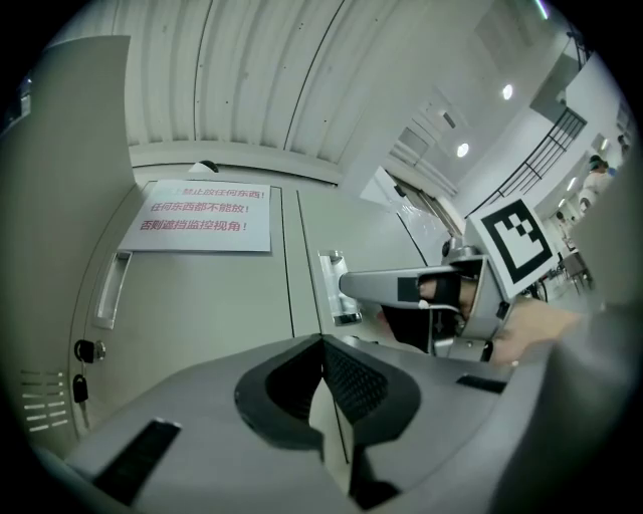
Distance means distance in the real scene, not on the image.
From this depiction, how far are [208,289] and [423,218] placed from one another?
2.440 ft

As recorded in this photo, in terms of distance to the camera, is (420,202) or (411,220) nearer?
(411,220)

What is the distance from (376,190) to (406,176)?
3.09 metres

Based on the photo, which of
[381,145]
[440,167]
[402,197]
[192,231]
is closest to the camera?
[192,231]

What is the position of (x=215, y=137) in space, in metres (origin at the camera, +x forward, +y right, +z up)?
(0.840, -0.808, 0.953)

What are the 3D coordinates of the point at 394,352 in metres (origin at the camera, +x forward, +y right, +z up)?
(0.070, 0.040, -0.051)

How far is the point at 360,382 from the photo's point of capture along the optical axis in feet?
0.20

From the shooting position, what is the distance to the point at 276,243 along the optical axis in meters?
0.20

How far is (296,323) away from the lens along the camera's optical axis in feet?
0.52

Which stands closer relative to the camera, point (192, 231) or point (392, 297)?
point (392, 297)

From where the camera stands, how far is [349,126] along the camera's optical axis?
3.238ft

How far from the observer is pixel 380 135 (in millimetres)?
858

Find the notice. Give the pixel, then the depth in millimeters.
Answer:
(200, 217), 177 millimeters

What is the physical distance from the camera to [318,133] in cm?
101.8

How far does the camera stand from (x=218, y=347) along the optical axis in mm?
118

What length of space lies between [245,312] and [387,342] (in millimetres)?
184

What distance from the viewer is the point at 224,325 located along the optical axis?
0.429ft

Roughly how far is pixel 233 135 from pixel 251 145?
166 mm
